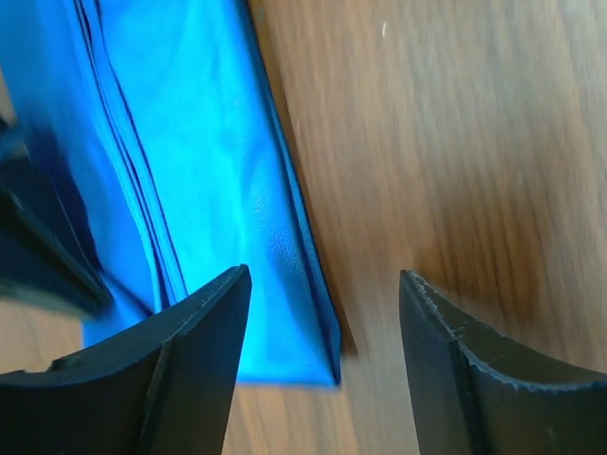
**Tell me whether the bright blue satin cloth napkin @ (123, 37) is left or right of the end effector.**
I'm going with left.

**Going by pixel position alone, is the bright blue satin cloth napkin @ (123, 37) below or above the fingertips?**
The bright blue satin cloth napkin @ (123, 37) appears above the fingertips in the shot.

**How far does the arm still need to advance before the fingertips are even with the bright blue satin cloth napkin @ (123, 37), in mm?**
106 millimeters more.

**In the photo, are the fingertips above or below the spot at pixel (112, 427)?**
In the photo, the fingertips are above the spot at pixel (112, 427).

